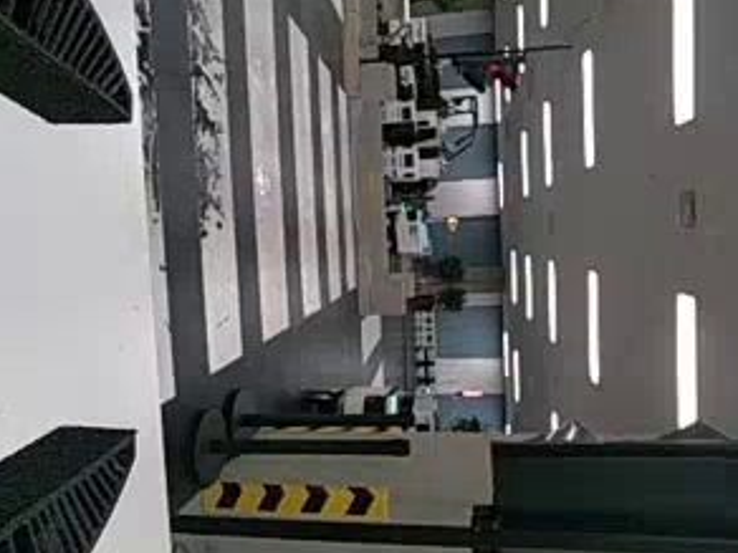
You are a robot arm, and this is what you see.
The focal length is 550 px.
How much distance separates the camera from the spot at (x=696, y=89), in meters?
3.599 m
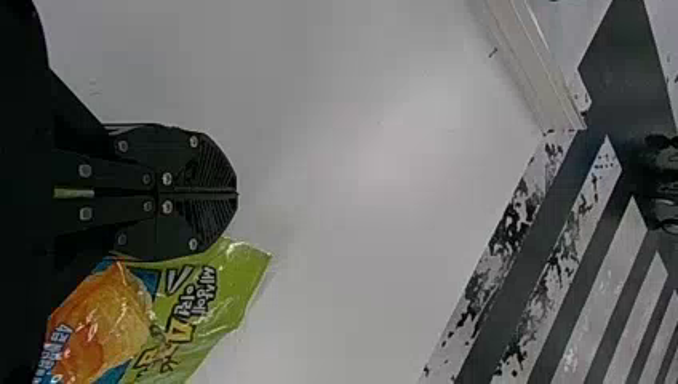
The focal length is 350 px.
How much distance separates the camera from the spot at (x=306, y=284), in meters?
0.276 m
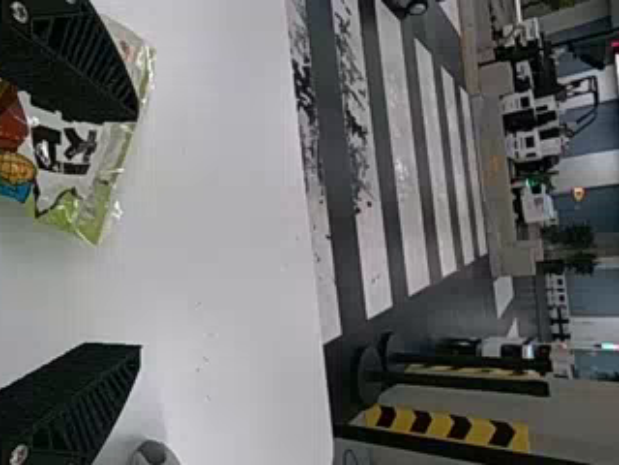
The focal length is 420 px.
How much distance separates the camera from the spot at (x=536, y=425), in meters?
1.983 m
